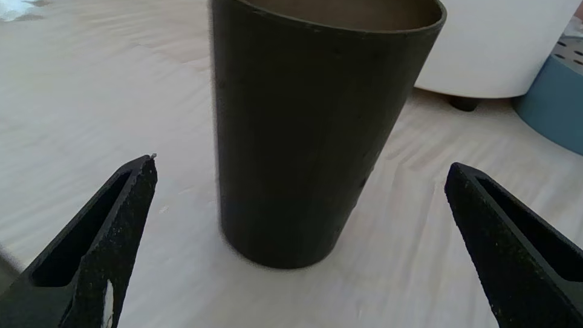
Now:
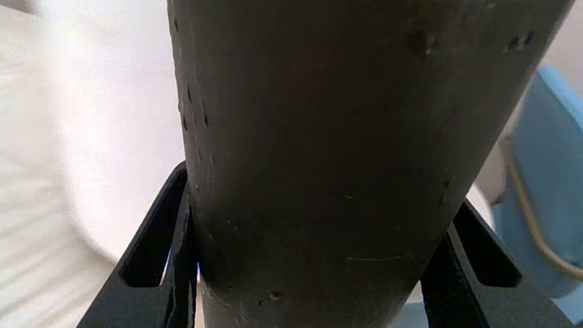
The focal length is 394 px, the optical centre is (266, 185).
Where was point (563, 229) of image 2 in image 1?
out of view
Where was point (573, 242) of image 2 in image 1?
out of view
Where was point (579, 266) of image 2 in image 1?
out of view
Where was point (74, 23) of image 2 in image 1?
out of view
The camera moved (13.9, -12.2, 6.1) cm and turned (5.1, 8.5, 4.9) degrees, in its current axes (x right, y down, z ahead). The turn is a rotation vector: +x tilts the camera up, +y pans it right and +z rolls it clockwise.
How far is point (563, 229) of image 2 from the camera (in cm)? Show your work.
Match in image 1: out of view, so can't triangulate
Estimated depth: about 66.3 cm
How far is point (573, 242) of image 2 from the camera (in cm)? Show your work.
Match in image 1: out of view, so can't triangulate
Estimated depth: about 64.3 cm
